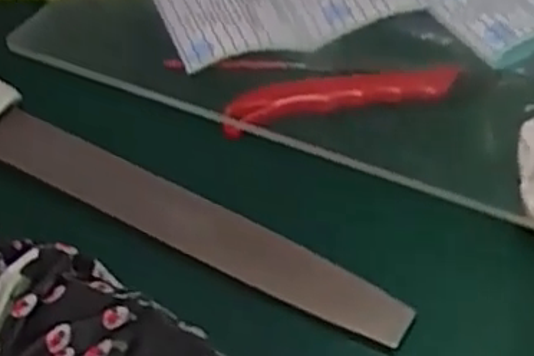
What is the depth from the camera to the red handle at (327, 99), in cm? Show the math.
Edge pixels: (225, 109), (458, 76)
True size parallel to the image plane ≈ 11.6 cm
Size in pixels = √((458 - 225)² + (109 - 76)²) = 235 px
Focal length ≈ 830 px
Depth = focal length × true size / size in pixels = 830 × 11.6 / 235 = 41.0 cm
